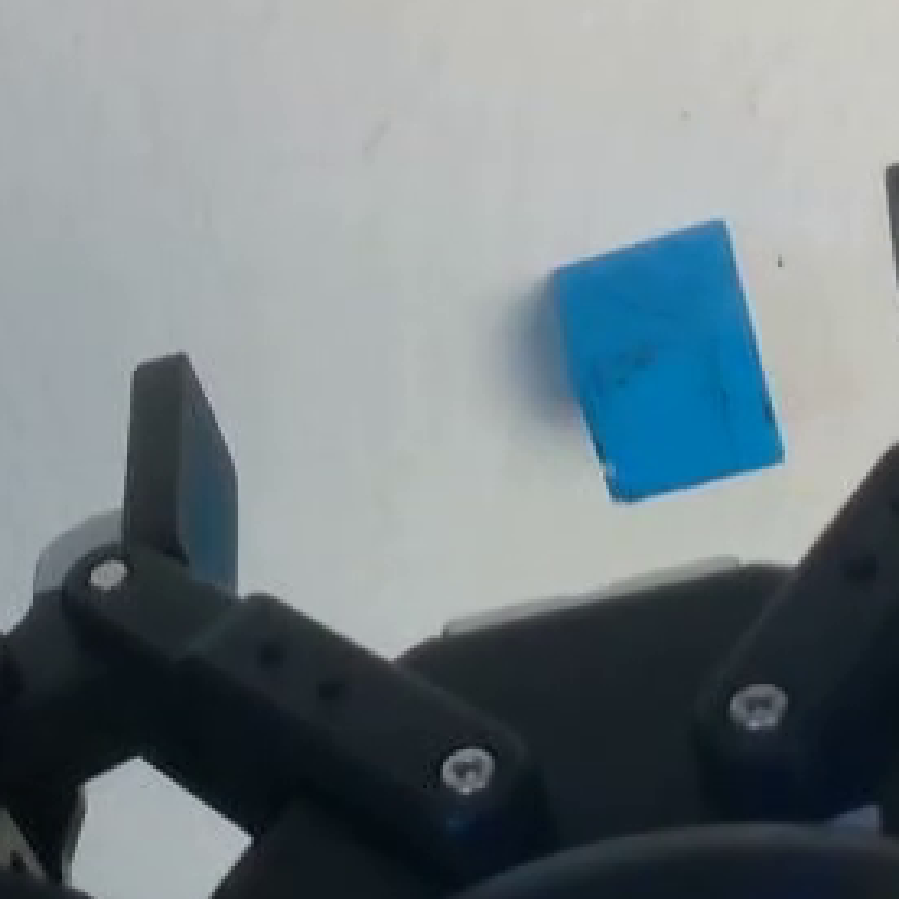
Q1. Tell me if the blue cube would slide into a 10 centimeters opening without touching the sides.
A1. Yes.

Q2. What's the end-to-end length of the blue cube in cm? Digits only.
A2. 6.9

Q3. Estimate depth: the blue cube. Answer in cm. Digits only.
A3. 52.6

